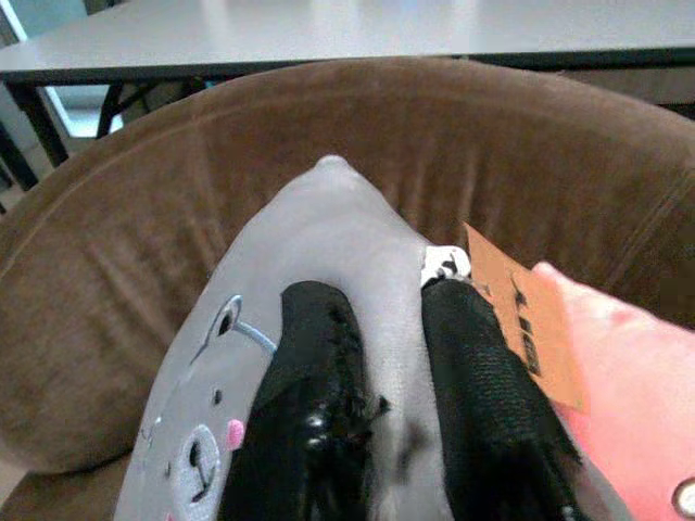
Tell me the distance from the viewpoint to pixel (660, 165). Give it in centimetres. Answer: Approximately 37.4 centimetres.
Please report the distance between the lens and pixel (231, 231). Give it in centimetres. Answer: The depth is 50.0 centimetres.
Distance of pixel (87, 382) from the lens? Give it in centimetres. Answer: It's roughly 46.7 centimetres from the lens.
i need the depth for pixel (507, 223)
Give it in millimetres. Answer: The camera is 427 millimetres from pixel (507, 223).
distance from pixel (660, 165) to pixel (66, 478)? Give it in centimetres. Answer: Best guess: 69.8 centimetres.
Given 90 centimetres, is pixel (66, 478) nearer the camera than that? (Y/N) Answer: Y
